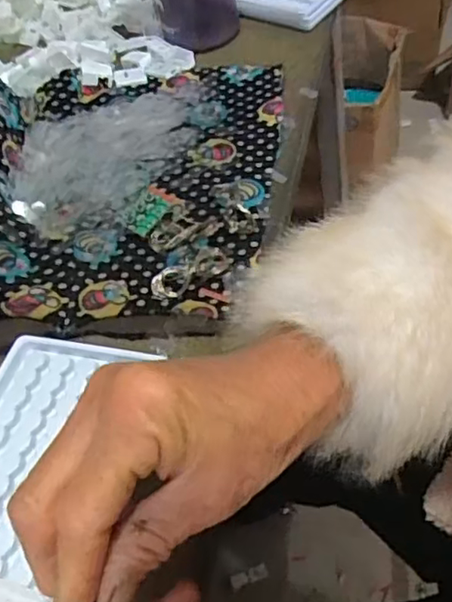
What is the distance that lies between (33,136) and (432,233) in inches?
13.23

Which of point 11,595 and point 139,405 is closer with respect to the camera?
point 139,405

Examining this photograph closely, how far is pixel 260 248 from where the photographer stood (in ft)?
1.274

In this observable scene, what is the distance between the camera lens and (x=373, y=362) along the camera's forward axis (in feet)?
0.784

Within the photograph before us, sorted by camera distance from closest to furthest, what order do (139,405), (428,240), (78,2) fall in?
(139,405), (428,240), (78,2)

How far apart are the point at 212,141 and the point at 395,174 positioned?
0.186 meters

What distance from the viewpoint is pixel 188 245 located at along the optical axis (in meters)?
0.394

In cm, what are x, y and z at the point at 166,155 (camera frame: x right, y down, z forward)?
(-4.4, -11.1, 45.7)

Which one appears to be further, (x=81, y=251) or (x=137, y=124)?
(x=137, y=124)

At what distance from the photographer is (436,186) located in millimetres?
280

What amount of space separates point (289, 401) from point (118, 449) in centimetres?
6.6

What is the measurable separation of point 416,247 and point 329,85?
2.654 feet

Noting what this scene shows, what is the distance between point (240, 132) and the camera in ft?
1.505

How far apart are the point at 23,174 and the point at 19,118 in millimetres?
67

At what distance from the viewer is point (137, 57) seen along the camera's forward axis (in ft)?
1.768

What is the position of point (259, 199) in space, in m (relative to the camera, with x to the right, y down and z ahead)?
(0.024, -0.071, 0.415)

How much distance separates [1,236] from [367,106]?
82.5 centimetres

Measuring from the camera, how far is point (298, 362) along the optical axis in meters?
0.241

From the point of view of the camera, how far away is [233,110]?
477 millimetres

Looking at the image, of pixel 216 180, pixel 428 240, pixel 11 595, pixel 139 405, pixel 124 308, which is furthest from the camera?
pixel 216 180

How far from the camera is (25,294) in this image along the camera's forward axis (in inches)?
15.21

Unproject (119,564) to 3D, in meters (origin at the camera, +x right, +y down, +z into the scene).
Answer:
(-0.036, 0.092, 0.222)
